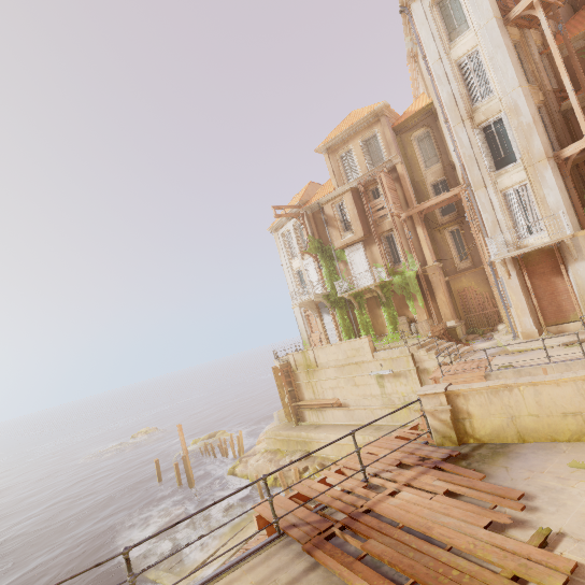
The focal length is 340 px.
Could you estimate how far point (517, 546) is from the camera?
3902 mm

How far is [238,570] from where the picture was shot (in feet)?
16.2

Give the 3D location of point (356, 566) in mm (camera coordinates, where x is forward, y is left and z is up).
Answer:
(4236, -807, -3474)

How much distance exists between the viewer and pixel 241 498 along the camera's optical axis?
25.5 m

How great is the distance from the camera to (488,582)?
3.52 metres

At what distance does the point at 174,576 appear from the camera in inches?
637

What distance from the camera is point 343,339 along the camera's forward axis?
2921 cm

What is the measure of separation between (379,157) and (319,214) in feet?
21.0

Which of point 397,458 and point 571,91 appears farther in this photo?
point 571,91

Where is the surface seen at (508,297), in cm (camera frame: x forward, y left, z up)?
(1884, -1150, -31)

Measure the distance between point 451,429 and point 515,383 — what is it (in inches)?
62.9

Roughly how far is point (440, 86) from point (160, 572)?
30298mm

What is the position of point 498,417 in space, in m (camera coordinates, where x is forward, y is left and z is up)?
(6.76, -4.01, -2.46)

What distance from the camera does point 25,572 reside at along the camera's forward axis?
2271cm

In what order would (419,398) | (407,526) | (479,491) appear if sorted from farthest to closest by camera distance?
(419,398), (479,491), (407,526)

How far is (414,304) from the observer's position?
25568 mm

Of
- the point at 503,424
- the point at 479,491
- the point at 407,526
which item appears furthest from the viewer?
the point at 503,424

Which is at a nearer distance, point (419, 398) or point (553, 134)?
point (419, 398)

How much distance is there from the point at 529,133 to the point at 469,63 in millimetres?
5433

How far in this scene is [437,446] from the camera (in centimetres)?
736

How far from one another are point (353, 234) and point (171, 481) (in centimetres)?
2995

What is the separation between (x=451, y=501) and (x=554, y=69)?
25228 mm
